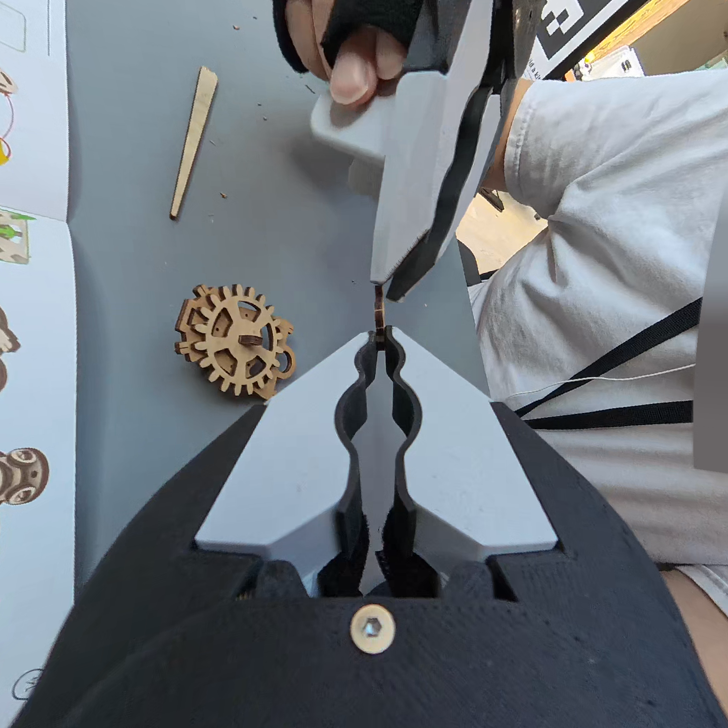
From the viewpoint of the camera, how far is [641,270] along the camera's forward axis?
0.921 ft

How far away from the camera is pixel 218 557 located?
64mm

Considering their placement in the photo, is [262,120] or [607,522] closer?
[607,522]

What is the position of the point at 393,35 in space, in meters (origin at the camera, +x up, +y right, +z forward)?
(0.106, 0.010, 0.123)

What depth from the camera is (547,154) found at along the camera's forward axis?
34.4 centimetres

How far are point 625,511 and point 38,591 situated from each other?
34.4cm

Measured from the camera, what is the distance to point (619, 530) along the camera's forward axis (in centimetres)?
6.3

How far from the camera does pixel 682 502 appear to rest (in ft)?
0.832

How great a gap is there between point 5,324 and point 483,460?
13.2 centimetres

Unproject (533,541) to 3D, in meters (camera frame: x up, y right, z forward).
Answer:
(-0.030, 0.029, 0.063)

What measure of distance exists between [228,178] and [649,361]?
308mm

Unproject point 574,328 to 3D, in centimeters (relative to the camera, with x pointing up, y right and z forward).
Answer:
(3.0, 18.0, 31.1)

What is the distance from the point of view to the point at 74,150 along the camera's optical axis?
0.499 feet

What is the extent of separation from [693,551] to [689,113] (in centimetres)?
32.7

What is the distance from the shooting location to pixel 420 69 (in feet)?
0.379

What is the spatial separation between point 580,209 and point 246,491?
0.359 m

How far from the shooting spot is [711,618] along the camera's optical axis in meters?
0.223

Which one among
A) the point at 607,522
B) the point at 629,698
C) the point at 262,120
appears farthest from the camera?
the point at 262,120

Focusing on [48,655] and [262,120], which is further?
[262,120]

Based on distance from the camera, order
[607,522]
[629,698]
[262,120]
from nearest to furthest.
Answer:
[629,698]
[607,522]
[262,120]

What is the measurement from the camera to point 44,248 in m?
0.125

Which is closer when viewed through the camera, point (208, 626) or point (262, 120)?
point (208, 626)

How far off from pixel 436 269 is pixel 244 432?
0.896 ft
